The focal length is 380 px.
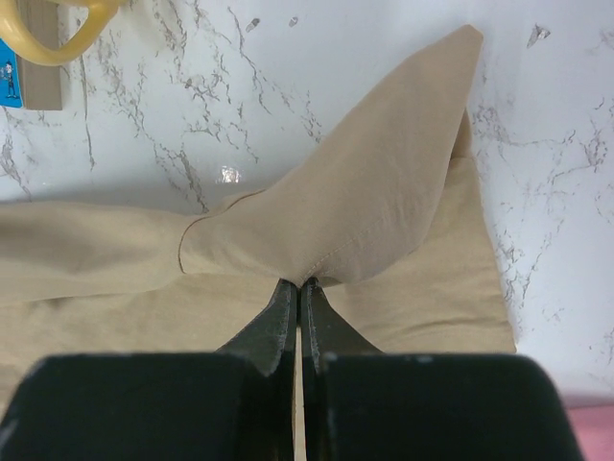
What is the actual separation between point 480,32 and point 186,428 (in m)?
0.249

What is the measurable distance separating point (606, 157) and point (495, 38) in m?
0.099

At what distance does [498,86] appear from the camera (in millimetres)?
224

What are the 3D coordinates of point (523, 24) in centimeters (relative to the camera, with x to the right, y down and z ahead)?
(12.6, -11.9, 21.4)

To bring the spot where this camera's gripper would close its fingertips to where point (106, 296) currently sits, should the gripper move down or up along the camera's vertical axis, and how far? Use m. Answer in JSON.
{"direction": "down", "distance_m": 0.032}

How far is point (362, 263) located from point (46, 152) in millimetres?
261

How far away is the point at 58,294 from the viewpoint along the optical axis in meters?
0.288

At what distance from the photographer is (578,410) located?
10.31 inches

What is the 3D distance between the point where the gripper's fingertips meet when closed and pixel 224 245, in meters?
0.047

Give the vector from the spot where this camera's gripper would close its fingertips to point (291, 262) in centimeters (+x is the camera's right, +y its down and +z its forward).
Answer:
(-0.4, -0.8, 0.5)

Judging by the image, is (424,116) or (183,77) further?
(183,77)

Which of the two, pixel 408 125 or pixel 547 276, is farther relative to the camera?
pixel 547 276

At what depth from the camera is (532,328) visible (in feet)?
0.851

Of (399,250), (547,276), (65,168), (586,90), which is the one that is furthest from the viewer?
(65,168)

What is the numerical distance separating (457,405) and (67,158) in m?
0.323

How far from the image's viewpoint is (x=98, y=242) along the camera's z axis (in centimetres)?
25.8

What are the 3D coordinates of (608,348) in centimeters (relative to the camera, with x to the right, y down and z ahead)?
(20.8, 8.0, 25.5)

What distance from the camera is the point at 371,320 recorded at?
26.8 cm

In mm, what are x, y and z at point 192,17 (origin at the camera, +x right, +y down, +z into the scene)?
(-73, -138, 241)

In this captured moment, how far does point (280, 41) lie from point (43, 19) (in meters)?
0.156

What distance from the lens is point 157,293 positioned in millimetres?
293

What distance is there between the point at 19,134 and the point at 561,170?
0.382 meters

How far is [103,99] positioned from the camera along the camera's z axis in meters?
0.264

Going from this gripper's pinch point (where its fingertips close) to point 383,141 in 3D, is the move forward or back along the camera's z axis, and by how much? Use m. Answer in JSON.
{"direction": "forward", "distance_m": 0.027}

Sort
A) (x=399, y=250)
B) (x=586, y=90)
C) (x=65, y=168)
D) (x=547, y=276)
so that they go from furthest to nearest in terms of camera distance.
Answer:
(x=65, y=168) → (x=547, y=276) → (x=586, y=90) → (x=399, y=250)

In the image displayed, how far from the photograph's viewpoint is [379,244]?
16.7cm
